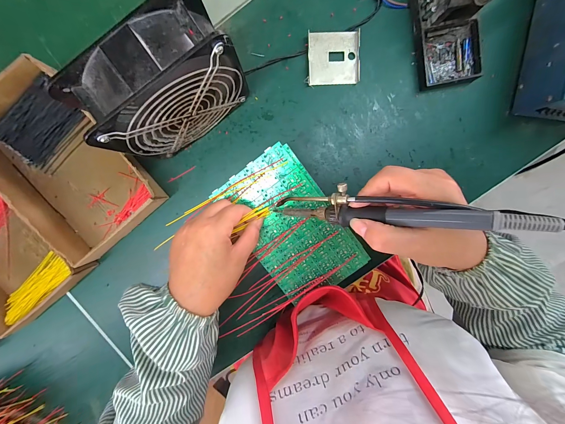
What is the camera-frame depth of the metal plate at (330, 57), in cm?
32.9
